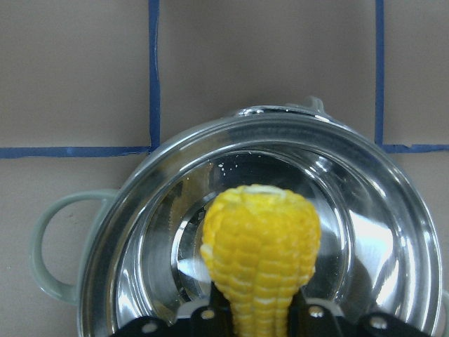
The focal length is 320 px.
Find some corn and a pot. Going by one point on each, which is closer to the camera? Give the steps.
Corn: at (262, 233), depth ≈ 12.2 cm
Pot: at (142, 268), depth ≈ 25.0 cm
Comparison: 12.2 < 25.0
Closer to the camera: corn
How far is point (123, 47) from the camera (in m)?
0.31
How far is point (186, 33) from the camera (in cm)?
31.5
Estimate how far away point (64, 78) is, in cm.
30.0
